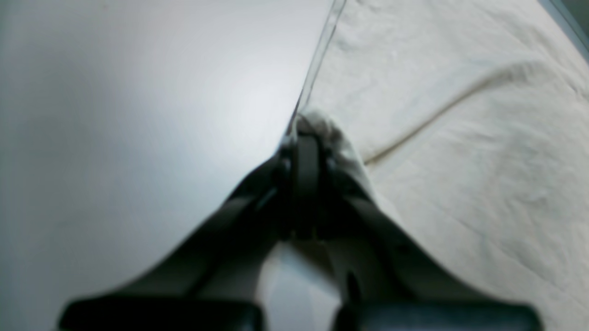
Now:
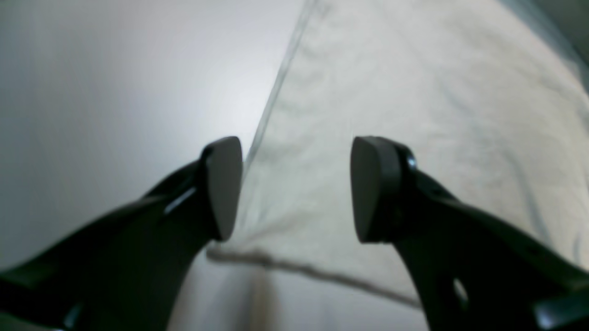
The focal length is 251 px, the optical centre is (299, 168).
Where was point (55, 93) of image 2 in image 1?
[20, 98]
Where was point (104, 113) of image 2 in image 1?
[81, 127]
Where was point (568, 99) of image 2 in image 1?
out of view
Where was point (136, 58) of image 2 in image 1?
[130, 56]
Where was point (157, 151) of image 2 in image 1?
[146, 182]
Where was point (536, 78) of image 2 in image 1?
out of view
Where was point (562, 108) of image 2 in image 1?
out of view
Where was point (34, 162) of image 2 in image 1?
out of view
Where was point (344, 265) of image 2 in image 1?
out of view
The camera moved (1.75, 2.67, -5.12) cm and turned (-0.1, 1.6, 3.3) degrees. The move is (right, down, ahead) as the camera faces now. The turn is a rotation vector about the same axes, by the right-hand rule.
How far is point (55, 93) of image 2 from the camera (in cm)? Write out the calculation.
In image 1: (20, 98)
Lens distortion: too large to triangulate
Estimated depth ~ 19.1 cm
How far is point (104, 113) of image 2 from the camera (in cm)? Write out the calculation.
In image 1: (81, 127)
Lens distortion: small
Corrected for the turn = (81, 127) rotated by (0.1, -1.6, -3.3) degrees = (66, 139)
Disparity in x = 66 - 104 = -38 px
Pixels from centre = 66 - 299 = -233 px
Depth = (focal length * move right - pixels from centre * move ahead) / disparity = (251 * 1.75 - (-233) * (-5.12)) / (-38) = (439.25 - 1192.96) / (-38) = -753.71 / (-38) = 19.8 cm
